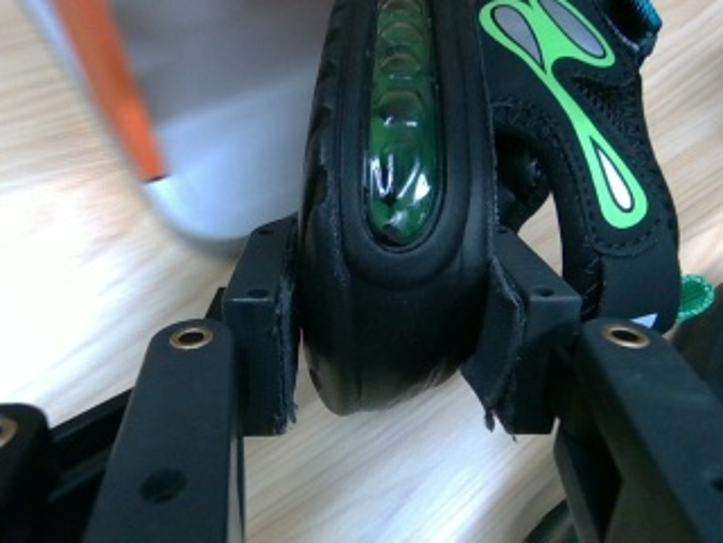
<question>which one is more distant the spot at (x=163, y=354) or the spot at (x=590, y=283)</question>
<answer>the spot at (x=590, y=283)</answer>
<question>What's the distance from my viewpoint to the spot at (x=561, y=320)? Roughly is fine.</question>
<answer>8 centimeters</answer>
<question>The spot at (x=410, y=281) — depth? Roughly is fine.</question>
<answer>8 centimeters</answer>
<question>Distance from the spot at (x=590, y=283) to the spot at (x=163, y=354)? Roughly is fine.</question>
<answer>8 centimeters</answer>
<question>Check whether the distance from the camera to the spot at (x=624, y=277) exceeds 4.6 centimeters.</question>
<answer>yes</answer>
<question>How far is the spot at (x=382, y=78) from where the picture was taken? Roughly is fine.</question>
<answer>9 centimeters</answer>
<question>Check whether the distance from the camera to the spot at (x=563, y=302) exceeds 20 centimeters.</question>
<answer>no</answer>
